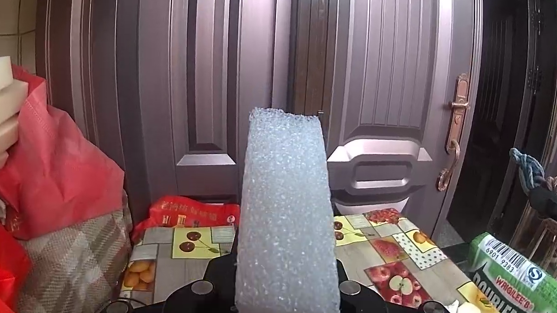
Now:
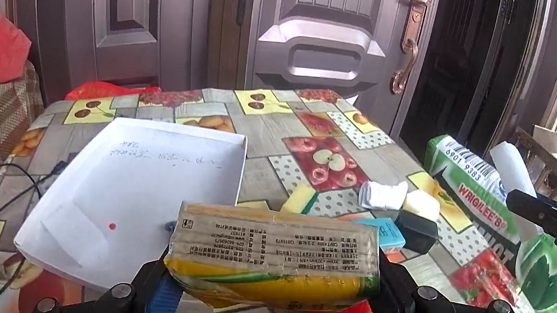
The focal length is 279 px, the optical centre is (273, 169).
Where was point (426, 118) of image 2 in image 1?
[464, 197]
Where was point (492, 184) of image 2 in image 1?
[523, 274]
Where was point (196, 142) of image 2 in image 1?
hidden
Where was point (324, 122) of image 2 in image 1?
[391, 246]
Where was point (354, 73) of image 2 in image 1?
[406, 180]
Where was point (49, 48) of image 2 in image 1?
[132, 167]
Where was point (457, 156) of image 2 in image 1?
[495, 253]
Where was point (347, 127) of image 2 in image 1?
[410, 249]
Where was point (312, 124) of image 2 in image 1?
[383, 249]
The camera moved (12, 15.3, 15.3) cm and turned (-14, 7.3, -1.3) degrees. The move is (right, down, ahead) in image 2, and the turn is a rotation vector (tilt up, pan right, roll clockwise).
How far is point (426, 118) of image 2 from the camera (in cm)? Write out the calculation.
Same point in image 1: (464, 197)
Lens distortion: too large to triangulate
Depth by eye ≈ 197.4 cm
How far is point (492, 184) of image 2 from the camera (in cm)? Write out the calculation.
Same point in image 1: (523, 274)
Lens distortion: too large to triangulate
Depth by eye ≈ 58.6 cm
